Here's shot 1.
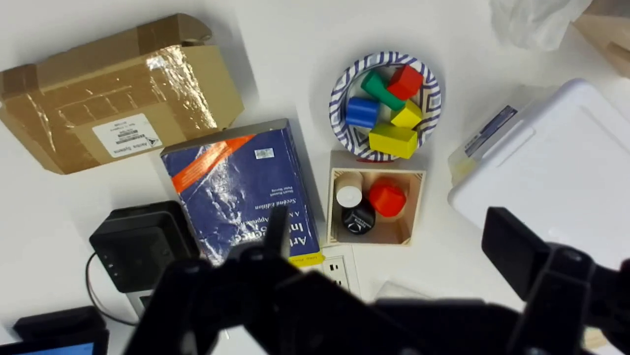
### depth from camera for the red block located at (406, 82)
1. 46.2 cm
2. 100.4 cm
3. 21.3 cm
1

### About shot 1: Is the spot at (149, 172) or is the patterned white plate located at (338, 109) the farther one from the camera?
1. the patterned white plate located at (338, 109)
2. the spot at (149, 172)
2

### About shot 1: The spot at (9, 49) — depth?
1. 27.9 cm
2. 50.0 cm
2

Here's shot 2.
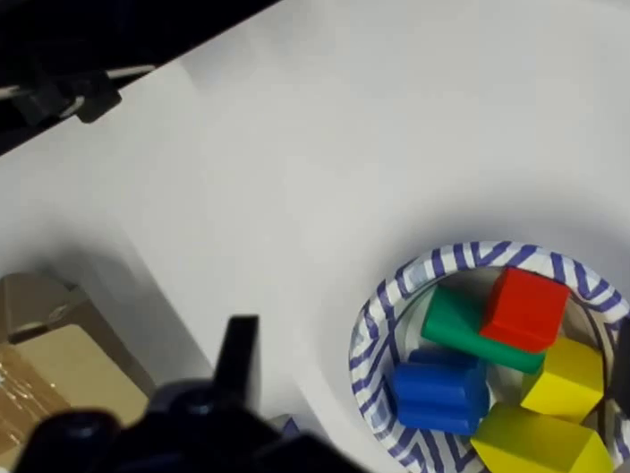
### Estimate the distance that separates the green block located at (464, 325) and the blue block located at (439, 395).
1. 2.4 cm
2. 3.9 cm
2

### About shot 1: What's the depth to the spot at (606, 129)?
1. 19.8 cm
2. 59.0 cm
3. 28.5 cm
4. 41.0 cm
4

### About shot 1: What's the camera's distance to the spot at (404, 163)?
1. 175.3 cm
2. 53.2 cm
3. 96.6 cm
2

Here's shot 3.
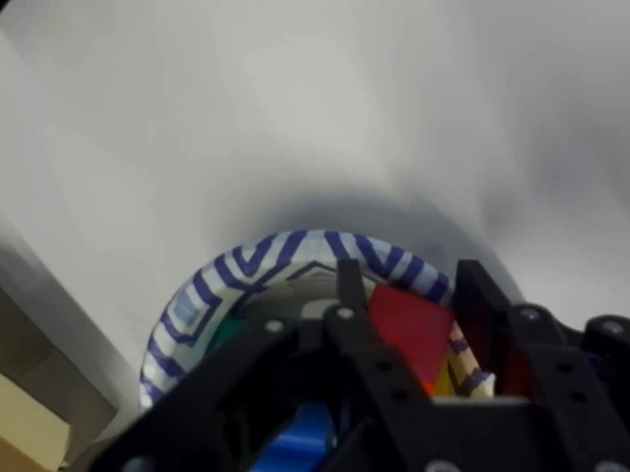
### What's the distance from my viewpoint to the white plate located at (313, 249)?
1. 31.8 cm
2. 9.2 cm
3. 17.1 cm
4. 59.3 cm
3

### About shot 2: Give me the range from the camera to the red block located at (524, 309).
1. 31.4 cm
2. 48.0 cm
1

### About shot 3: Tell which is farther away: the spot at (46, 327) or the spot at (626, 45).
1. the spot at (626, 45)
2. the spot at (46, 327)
2

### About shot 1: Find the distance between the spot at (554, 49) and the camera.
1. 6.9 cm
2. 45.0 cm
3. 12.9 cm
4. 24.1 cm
2

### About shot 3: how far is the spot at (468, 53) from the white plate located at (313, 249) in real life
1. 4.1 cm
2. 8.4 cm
2

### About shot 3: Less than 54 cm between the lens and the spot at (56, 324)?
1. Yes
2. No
1

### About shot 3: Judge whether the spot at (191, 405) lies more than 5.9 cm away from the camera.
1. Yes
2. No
1

